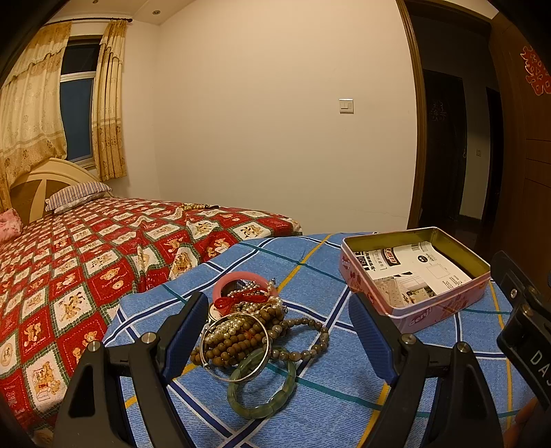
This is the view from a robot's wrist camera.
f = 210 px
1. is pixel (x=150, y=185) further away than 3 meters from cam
no
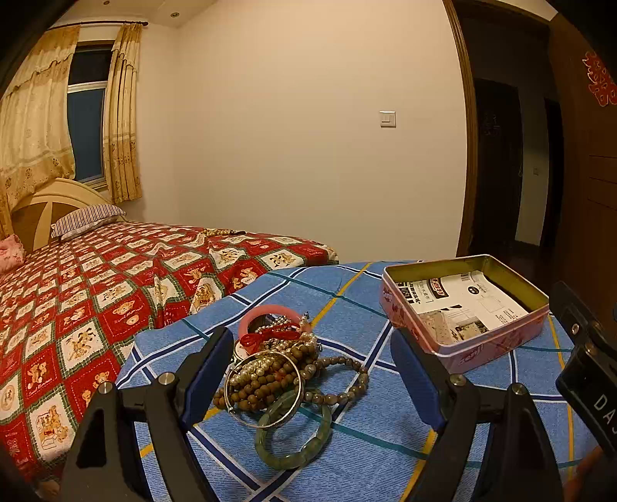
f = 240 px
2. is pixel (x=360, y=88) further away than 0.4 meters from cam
yes
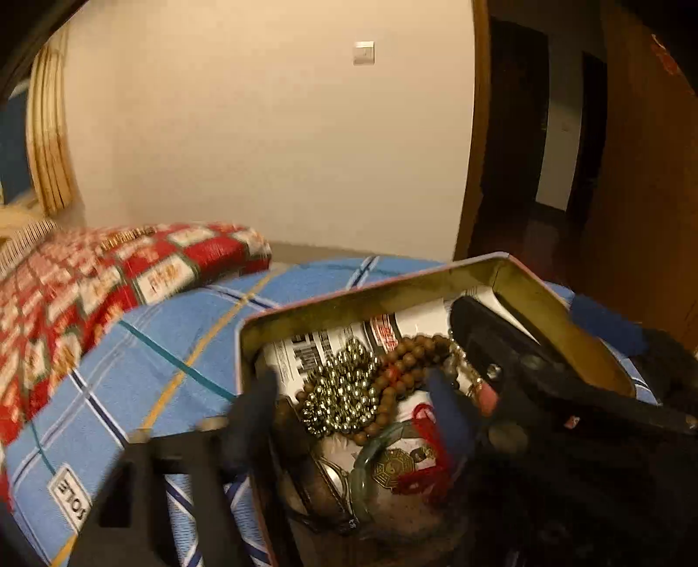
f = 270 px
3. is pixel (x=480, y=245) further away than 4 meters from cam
no
